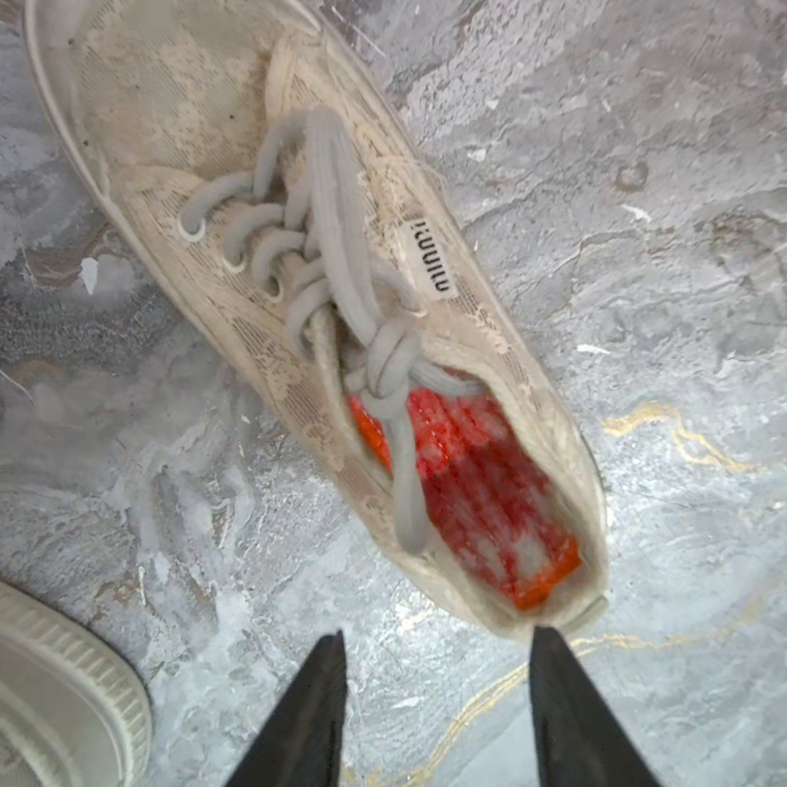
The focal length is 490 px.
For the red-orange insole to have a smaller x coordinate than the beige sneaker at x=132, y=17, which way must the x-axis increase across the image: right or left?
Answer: left
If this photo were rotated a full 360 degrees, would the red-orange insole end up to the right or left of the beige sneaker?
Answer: right
